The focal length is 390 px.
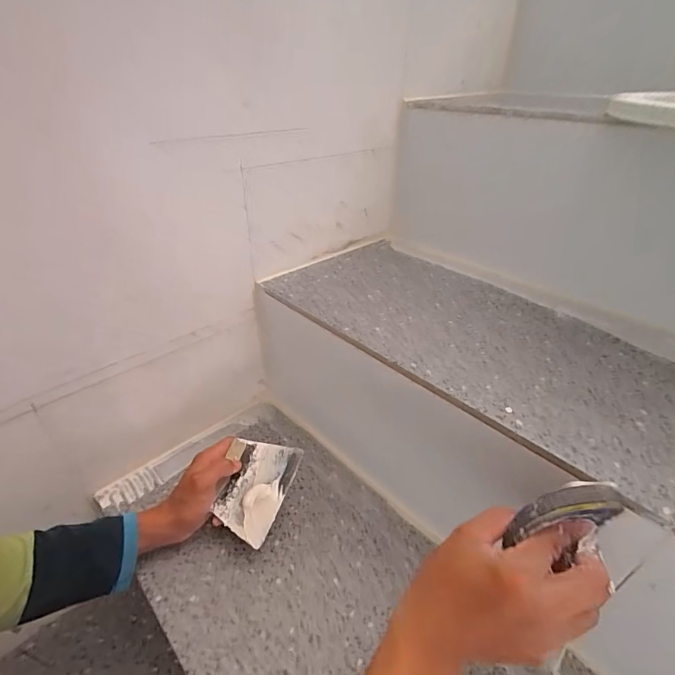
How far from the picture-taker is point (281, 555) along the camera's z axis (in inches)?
17.27

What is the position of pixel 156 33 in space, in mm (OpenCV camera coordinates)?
(-136, -228, 289)

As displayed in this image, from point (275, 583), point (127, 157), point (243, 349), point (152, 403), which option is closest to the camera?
point (127, 157)

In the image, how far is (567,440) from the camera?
1.014ft

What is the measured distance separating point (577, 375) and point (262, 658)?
1.325 ft

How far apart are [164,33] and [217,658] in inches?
21.22

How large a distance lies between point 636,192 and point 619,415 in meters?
0.42

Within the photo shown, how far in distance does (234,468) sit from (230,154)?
356 mm

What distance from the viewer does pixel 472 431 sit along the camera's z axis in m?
0.45

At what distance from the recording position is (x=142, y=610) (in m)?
0.56

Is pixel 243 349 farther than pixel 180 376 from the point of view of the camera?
Yes

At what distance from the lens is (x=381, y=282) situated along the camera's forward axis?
52.9cm

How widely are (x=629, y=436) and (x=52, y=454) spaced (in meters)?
0.57

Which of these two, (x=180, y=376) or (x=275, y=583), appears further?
(x=180, y=376)

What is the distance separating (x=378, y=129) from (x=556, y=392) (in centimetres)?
41.3

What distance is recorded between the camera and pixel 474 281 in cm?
53.1

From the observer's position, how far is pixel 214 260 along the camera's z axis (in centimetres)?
48.9

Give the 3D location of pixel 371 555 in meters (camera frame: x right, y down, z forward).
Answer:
(0.039, 0.247, 0.438)

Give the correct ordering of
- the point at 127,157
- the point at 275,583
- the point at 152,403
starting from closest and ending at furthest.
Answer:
the point at 127,157 → the point at 275,583 → the point at 152,403

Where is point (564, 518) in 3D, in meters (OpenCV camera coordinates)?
(0.153, 0.122, 0.260)

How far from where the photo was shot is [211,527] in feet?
1.52

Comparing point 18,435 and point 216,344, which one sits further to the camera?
point 216,344

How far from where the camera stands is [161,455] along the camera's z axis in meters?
0.54
